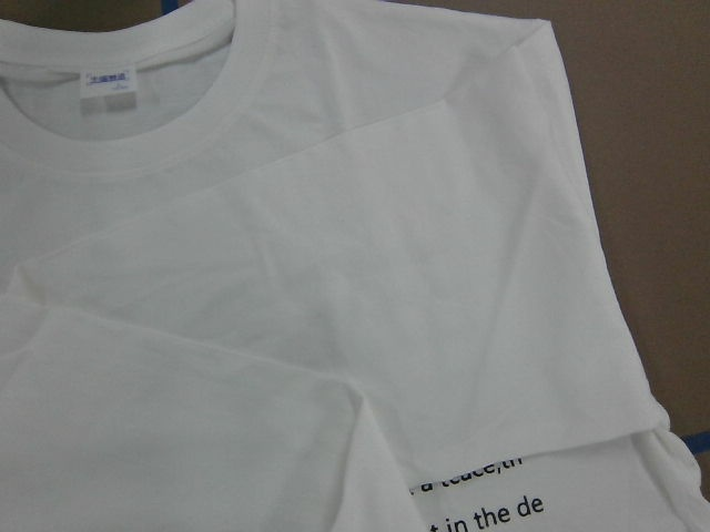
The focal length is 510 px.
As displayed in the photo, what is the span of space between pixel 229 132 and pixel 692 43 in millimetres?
316

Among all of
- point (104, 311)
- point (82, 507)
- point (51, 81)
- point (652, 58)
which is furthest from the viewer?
point (652, 58)

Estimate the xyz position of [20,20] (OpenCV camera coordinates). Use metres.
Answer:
(-0.200, -0.146, 0.304)

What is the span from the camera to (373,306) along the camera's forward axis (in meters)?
0.275

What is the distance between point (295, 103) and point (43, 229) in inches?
6.10

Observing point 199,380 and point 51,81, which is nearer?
point 199,380

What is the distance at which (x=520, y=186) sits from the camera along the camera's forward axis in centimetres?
30.5

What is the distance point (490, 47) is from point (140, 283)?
0.844ft

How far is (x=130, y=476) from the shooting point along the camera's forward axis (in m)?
0.240

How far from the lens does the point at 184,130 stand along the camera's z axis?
29.5 centimetres

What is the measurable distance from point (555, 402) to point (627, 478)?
0.167 ft

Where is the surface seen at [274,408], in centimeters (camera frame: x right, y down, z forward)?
(-4.1, 7.2, 25.5)

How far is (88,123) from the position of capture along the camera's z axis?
29.0 centimetres

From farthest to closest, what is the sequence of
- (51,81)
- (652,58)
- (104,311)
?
(652,58) > (51,81) > (104,311)

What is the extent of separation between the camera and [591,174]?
1.027 feet

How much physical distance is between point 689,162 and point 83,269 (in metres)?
0.362

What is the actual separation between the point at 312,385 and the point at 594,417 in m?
0.147

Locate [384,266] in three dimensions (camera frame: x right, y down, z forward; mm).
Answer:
(15, 1, 283)

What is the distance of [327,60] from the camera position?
316mm

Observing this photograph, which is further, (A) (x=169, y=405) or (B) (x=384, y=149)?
(B) (x=384, y=149)

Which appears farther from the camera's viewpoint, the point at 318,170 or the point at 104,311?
the point at 318,170

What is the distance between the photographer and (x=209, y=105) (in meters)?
0.300

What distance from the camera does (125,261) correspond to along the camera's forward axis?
0.271 m
